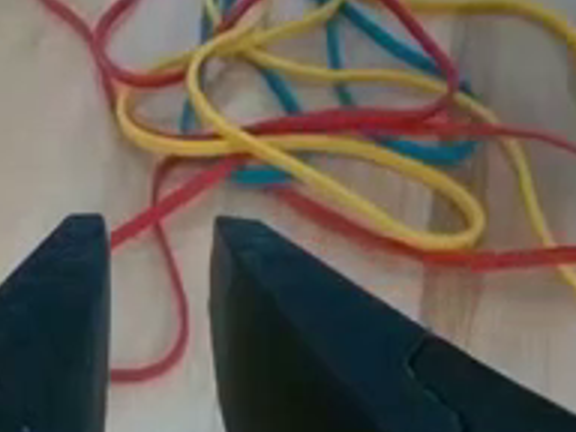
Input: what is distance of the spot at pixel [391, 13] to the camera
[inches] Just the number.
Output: 10.0
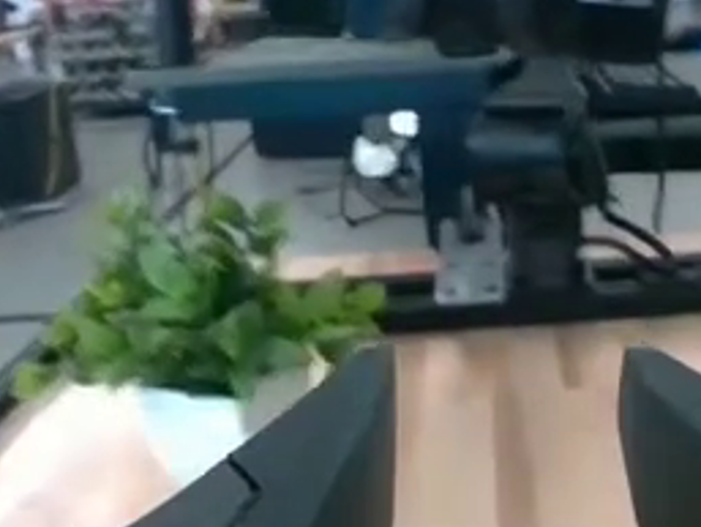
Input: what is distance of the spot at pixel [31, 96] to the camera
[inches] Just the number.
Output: 147.1
